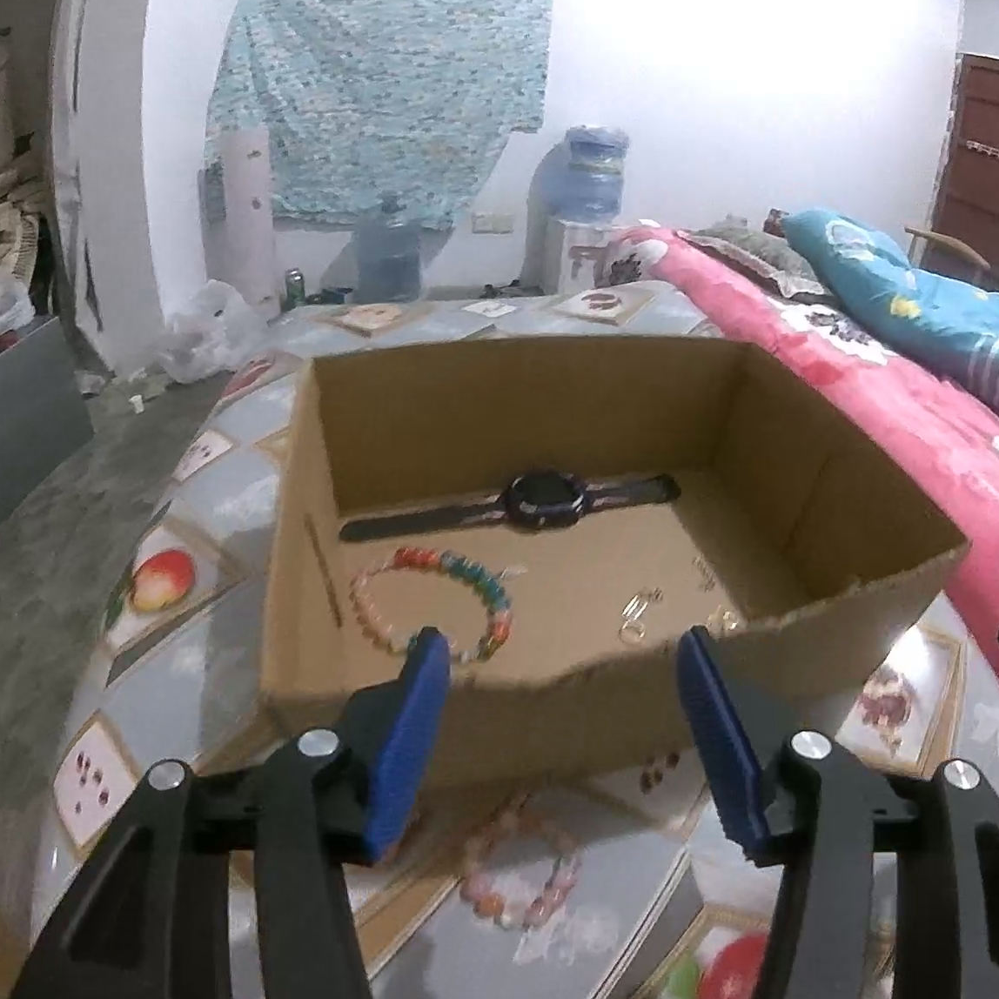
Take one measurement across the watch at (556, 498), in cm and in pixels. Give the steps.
True span ≈ 20.7 cm
Edge pixels: (385, 515), (678, 487)
Span in the image = √((678 − 385)² + (515 − 487)²) = 294 px
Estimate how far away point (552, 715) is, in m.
0.16
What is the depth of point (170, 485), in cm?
34.6
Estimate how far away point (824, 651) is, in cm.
20.3
